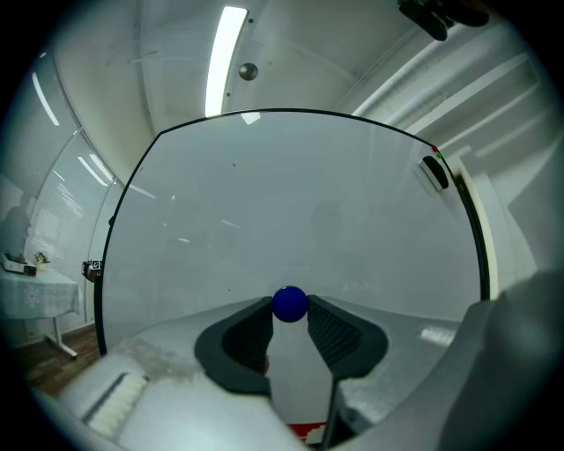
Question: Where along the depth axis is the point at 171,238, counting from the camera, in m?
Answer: Approximately 0.213 m.

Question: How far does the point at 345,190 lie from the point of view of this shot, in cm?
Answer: Somewhere near 24.2 cm.

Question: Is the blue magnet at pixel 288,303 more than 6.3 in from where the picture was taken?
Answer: no

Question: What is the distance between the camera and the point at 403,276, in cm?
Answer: It's 18.7 cm away.

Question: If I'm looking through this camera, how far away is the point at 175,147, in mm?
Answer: Estimated at 305 mm.

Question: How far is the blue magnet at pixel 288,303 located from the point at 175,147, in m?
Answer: 0.499 m or so.

